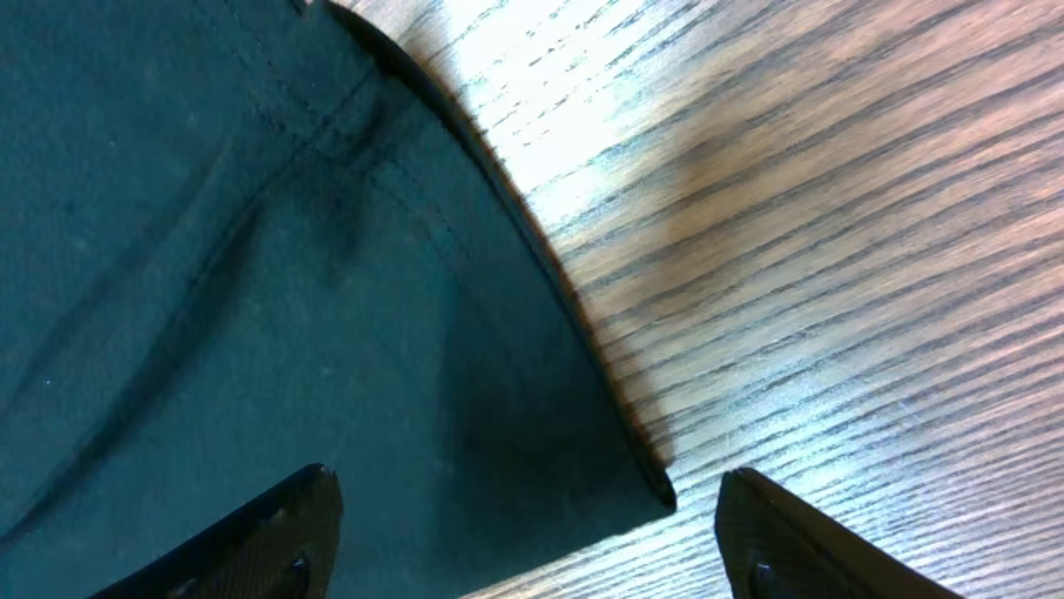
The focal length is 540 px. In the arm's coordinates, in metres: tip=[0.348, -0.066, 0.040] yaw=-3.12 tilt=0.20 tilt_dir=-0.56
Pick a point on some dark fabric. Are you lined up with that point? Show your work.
Dark fabric: at (286, 308)
Spot straight below the gripper: (558, 375)
Gap right in the image ≈ -0.076 m
Gap up in the image ≈ 0.013 m
Image right, in the arm's axes = (cos(yaw), sin(yaw)) = (cos(-3.12), sin(-3.12)) = (-1.000, -0.022)
Image up, in the arm's axes = (-sin(yaw), cos(yaw)) = (0.022, -1.000)
Move = gap right * image right + gap up * image up = -0.076 * (-1.000, -0.022) + 0.013 * (0.022, -1.000) = (0.076, -0.011) m
Goal = tip + move = (0.348, -0.066) + (0.076, -0.011) = (0.424, -0.077) m
Length of the move = sqrt(0.076^2 + (-0.011)^2) = 0.077 m
Lined up (within 0.02 m)? 0.077 >= 0.02, so no
